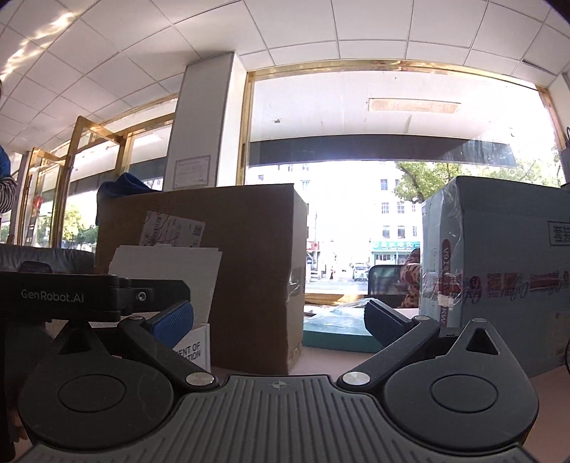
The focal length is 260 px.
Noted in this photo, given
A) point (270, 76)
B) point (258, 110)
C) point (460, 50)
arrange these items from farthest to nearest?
point (258, 110), point (270, 76), point (460, 50)

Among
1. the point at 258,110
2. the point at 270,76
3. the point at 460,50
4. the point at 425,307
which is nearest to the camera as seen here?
the point at 425,307

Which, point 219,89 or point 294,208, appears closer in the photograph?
point 294,208

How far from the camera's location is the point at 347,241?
3.534 metres

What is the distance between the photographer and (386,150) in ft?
11.157

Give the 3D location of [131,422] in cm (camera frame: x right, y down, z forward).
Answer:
(-2.9, 3.7, 3.8)

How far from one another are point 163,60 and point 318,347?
2.611 m

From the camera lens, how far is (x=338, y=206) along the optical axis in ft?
11.777

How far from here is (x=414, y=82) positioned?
217.8 centimetres

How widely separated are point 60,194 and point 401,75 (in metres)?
3.705

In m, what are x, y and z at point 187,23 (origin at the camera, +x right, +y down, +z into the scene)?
(-0.705, -1.688, 1.490)

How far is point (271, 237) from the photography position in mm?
370

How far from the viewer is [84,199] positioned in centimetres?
320.3

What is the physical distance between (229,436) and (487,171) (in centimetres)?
405.7

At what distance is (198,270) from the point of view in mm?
338

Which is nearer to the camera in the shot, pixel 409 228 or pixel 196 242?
pixel 196 242

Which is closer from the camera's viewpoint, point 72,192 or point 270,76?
point 270,76

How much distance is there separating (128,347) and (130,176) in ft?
1.719

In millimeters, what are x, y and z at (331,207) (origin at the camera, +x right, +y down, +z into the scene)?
(747, -434, 3612)

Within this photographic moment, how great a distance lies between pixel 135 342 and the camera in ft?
0.226

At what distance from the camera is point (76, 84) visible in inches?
75.38

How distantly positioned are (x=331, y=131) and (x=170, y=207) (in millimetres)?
3569

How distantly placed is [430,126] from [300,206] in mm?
3643
